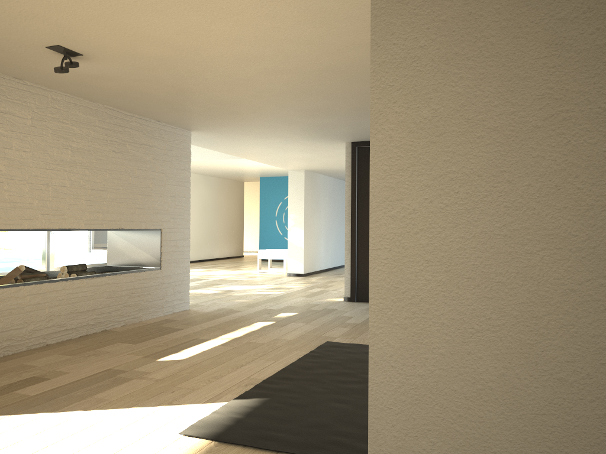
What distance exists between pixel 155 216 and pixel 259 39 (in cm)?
275

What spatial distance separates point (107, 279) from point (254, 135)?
7.75 feet

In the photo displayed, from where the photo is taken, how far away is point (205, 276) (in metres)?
9.38

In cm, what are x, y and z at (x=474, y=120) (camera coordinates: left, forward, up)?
(-40, 123, 23)

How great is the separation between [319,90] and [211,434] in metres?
2.62

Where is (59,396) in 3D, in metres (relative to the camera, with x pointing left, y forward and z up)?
(1.29, 2.79, -0.94)

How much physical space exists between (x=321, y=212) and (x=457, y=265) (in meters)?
9.18

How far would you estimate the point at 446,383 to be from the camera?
125 cm

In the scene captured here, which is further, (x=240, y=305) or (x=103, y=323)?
(x=240, y=305)

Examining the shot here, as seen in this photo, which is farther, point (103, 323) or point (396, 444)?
point (103, 323)

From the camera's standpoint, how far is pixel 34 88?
12.6ft

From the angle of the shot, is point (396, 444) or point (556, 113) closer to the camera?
point (556, 113)

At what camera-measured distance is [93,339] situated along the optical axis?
419cm

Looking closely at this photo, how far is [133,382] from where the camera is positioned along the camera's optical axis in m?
3.05

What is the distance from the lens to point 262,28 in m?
2.75

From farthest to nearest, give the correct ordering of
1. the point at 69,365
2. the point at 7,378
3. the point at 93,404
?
the point at 69,365 → the point at 7,378 → the point at 93,404

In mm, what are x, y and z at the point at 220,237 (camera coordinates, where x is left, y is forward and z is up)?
(2216, 14085, -475)

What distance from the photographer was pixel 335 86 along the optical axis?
3.88m

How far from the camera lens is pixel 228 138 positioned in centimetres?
618

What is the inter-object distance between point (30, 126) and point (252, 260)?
10.3 meters

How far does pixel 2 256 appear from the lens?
27.1 ft

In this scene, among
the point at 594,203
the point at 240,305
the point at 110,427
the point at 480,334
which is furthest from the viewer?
the point at 240,305

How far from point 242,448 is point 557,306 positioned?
4.90 feet
